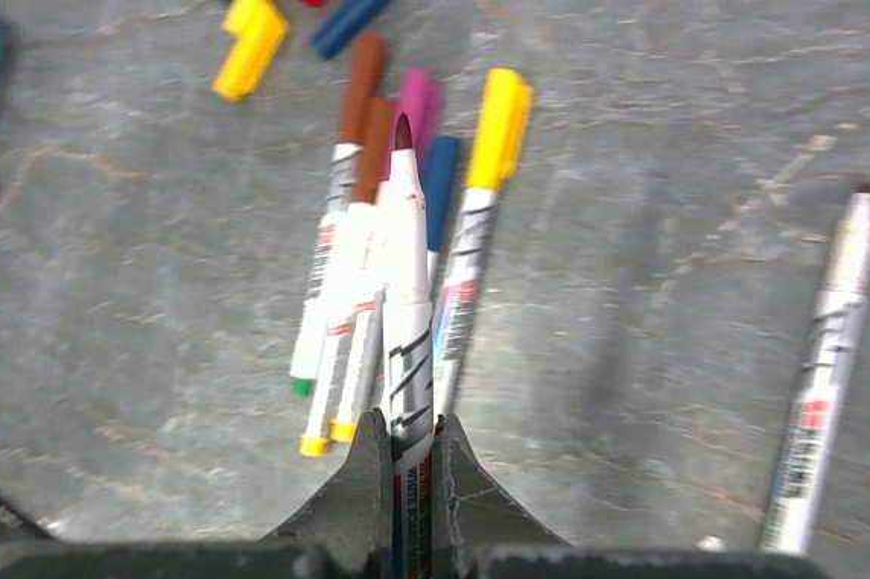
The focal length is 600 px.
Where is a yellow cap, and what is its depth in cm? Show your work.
Pixel: (507, 102)
Endpoints: (490, 188), (512, 72)
Span in the image = √((512 - 490)² + (188 - 72)²) = 118 px
Real span ≈ 4.0 cm
Depth = focal length × real span / span in the image = 600 × 4.0 / 118 = 20.3 cm
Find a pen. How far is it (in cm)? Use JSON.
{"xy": [841, 303], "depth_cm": 17.1}
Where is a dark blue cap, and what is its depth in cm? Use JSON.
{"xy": [341, 34], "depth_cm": 23.0}
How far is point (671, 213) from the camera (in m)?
0.20
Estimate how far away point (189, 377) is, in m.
0.27
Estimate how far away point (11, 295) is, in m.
0.31
